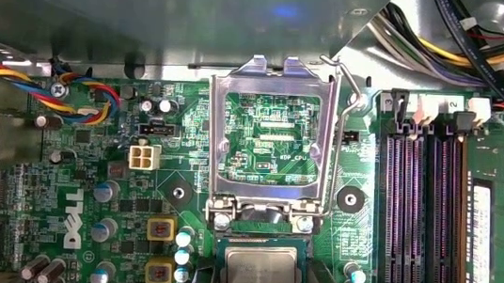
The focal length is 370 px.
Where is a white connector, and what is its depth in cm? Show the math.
Pixel: (143, 157)
Opposite edges: (128, 157), (159, 157)
Size in the image = 159 - 128 = 31 px
True size ≈ 1.3 cm
Depth = focal length × true size / size in the image = 370 × 1.3 / 31 = 15.5 cm
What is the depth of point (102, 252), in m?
0.163
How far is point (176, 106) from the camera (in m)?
0.163
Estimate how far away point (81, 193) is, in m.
0.165
